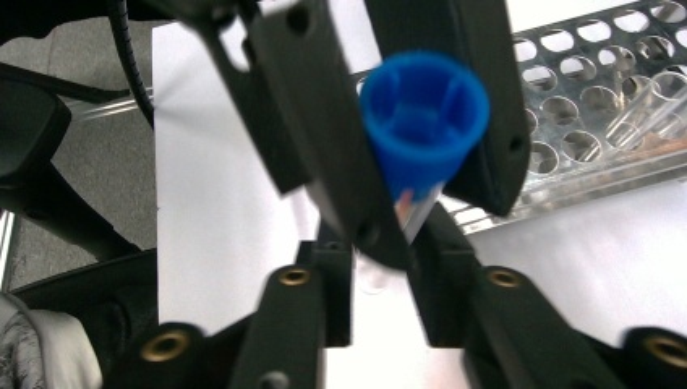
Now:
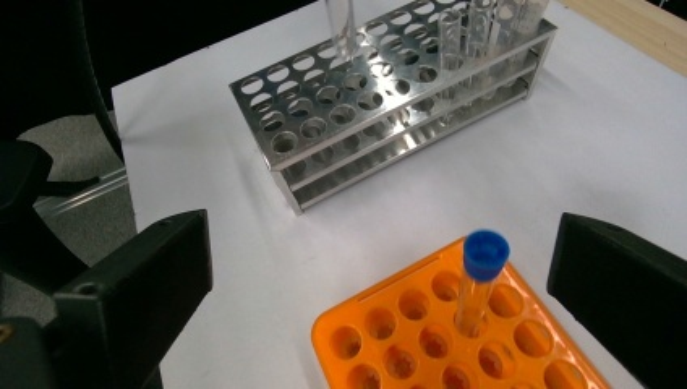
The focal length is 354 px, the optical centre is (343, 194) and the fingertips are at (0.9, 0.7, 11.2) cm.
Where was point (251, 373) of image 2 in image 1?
out of view
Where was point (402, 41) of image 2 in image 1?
[556, 83]
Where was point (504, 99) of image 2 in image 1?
[656, 179]
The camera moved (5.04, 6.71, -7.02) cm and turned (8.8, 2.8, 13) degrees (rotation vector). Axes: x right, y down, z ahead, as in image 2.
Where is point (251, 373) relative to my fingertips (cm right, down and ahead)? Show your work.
Same point in image 1: out of view, so can't triangulate
Depth by eye ≈ 24.5 cm
Right of the camera = (x - centre x) · depth / focal length = (251 - 343) · 24.5 / 354 = -6.4 cm
Down from the camera = (y - centre y) · depth / focal length = (373 - 194) · 24.5 / 354 = 12.4 cm
Offset = (right, down, depth) - fingertips = (-6.4, 12.4, 24.5) - (0.9, 0.7, 11.2) = (-7.3, 11.7, 13.3) cm
Between the fingers? no
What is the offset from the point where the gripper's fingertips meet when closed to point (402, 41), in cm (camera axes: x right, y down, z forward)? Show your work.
Same point in image 1: (556, 83)
Lens distortion: small
Without the rotation = (556, 83) rotated by (-8.8, -2.8, -13) degrees = (503, 102)
Disparity in x = 503 - 402 = 101 px
Pixels from centre = 503 - 343 = 160 px
Depth = (focal length · move right - pixels from centre · move ahead) / disparity = (354 · 5.04 - 160 · (-7.02)) / 101 = (1784.16 - (-1123.2)) / 101 = 2907.36 / 101 = 28.8 cm
Right of the camera = (x - centre x) · depth / focal length = (402 - 343) · 28.8 / 354 = 4.8 cm
Down from the camera = (y - centre y) · depth / focal length = (41 - 194) · 28.8 / 354 = -12.4 cm
Offset = (right, down, depth) - fingertips = (4.8, -12.4, 28.8) - (0.9, 0.7, 11.2) = (3.9, -13.1, 17.6) cm
Between the fingers? no
